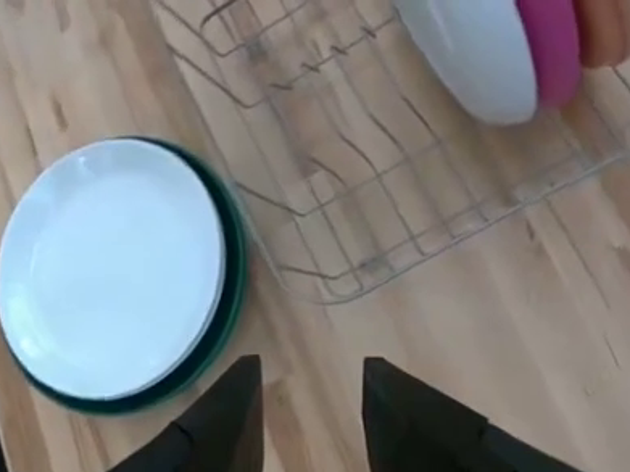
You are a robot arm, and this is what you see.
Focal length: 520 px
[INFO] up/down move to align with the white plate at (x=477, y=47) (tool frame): up: 0.083 m
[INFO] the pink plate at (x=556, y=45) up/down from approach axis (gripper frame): up: 0.083 m
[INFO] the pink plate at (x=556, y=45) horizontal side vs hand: right
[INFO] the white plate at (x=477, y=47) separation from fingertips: 0.278 m
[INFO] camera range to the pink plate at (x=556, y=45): 0.291 m
